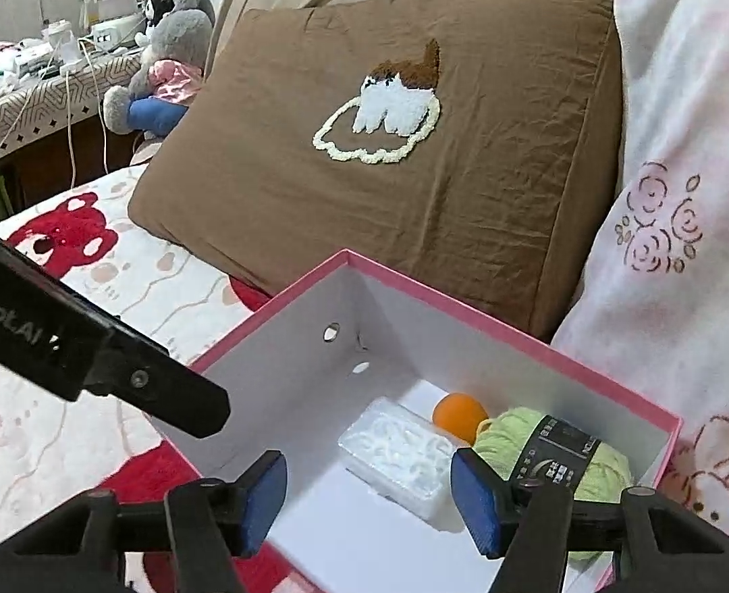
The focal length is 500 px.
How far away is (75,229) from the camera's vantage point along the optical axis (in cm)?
67.4

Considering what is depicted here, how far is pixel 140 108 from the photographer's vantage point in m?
1.028

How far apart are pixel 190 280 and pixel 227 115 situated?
0.207 meters

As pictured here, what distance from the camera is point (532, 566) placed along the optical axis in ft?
0.220

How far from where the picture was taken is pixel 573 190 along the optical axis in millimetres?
321

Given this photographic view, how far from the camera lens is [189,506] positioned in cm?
8.7

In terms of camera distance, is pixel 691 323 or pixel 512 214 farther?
pixel 512 214

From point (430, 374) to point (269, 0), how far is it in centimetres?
65.0

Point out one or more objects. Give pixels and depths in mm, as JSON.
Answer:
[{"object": "cluttered side table", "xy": [31, 96], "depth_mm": 979}, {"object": "yarn", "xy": [561, 454], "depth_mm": 271}]

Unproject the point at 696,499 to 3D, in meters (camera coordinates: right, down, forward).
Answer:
(0.205, 0.119, 0.241)

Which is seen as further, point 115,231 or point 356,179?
point 115,231

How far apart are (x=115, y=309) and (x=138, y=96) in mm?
741

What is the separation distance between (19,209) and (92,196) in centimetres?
61.2

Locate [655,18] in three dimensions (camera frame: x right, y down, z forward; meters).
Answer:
(0.181, -0.182, 0.244)

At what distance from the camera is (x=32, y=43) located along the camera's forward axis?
1.355m

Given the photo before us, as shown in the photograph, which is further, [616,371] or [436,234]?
[436,234]

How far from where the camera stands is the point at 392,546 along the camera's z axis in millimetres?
311

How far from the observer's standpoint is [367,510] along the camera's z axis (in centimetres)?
33.4
